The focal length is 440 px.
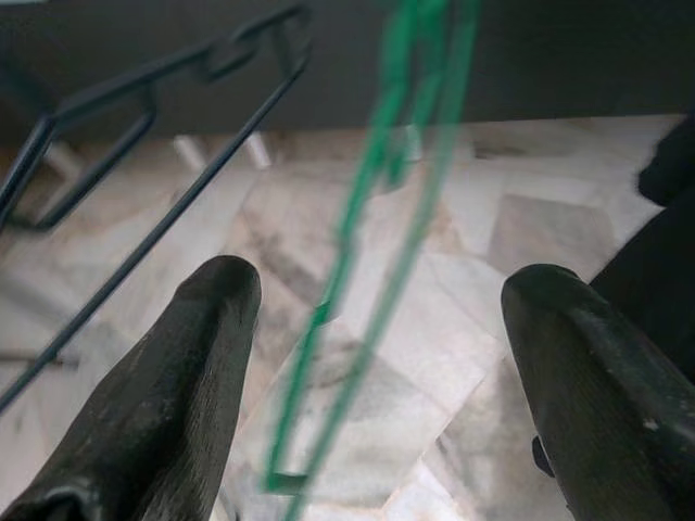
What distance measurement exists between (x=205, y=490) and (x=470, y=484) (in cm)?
84.5

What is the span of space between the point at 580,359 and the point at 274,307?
97.6 cm

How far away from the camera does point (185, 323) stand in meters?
0.070

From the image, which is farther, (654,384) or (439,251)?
(439,251)

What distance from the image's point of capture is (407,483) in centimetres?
80.6

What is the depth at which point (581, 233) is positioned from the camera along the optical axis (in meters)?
0.980

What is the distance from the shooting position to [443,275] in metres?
0.988

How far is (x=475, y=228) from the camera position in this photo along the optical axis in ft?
3.379

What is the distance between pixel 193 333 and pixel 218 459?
23 mm

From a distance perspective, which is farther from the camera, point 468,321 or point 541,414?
point 468,321

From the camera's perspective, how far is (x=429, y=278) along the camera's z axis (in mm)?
991

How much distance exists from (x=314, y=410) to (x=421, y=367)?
0.234 m

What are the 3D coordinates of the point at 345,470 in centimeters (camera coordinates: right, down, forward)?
(-1.3, 39.8, 83.0)

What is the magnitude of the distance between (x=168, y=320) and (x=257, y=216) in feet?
3.639

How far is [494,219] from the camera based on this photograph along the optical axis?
40.67 inches

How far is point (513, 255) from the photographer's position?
0.984 m

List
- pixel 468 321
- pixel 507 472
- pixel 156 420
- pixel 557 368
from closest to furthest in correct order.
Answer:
pixel 156 420
pixel 557 368
pixel 507 472
pixel 468 321

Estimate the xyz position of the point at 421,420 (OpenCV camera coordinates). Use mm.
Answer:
(133, 313, 855)

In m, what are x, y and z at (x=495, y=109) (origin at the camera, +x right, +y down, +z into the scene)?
(0.278, -0.291, 0.864)

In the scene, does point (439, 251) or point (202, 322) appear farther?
point (439, 251)

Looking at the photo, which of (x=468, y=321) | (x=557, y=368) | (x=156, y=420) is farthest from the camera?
(x=468, y=321)

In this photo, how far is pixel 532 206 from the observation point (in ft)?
3.385

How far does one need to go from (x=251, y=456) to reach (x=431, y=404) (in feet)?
1.203
